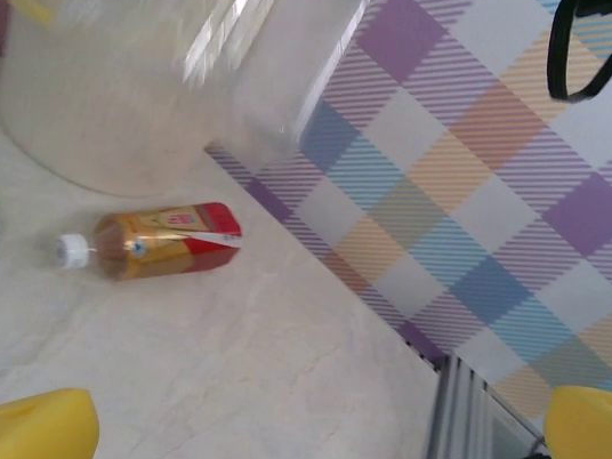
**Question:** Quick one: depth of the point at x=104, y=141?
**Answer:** Maybe 45.2 centimetres.

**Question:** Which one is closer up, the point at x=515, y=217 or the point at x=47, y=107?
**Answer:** That would be the point at x=47, y=107.

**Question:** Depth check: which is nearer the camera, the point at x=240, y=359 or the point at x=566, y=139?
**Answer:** The closer one is the point at x=240, y=359.

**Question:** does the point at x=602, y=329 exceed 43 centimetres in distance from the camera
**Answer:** yes

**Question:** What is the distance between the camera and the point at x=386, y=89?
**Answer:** It's 62.7 centimetres away.

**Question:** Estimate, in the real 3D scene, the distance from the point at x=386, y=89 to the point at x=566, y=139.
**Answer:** Straight line: 24.4 centimetres.

